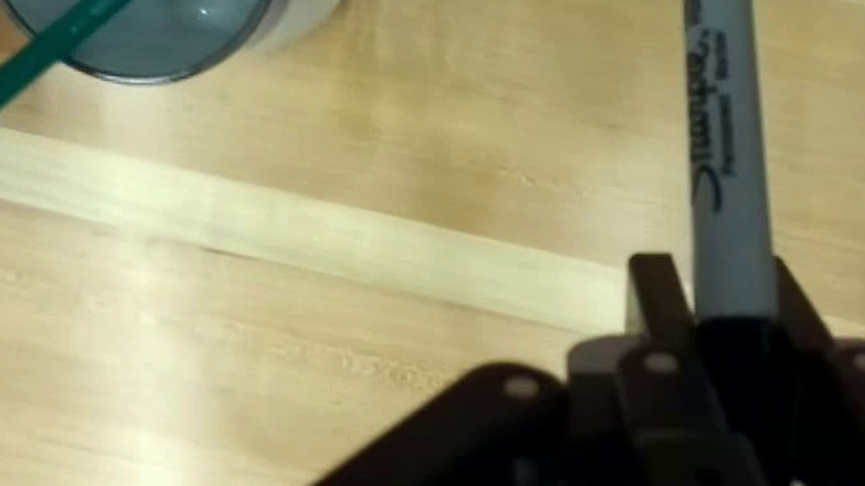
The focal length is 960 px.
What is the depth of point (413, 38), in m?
0.32
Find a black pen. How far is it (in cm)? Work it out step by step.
Location: (725, 62)
Endpoints: (686, 67), (756, 64)
Size in the image = √((756 - 686)² + (67 - 64)²) = 70 px
True size ≈ 1.2 cm
Depth = focal length · true size / size in the image = 960 · 1.2 / 70 = 16.5 cm
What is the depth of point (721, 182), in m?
0.16
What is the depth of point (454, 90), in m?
0.33
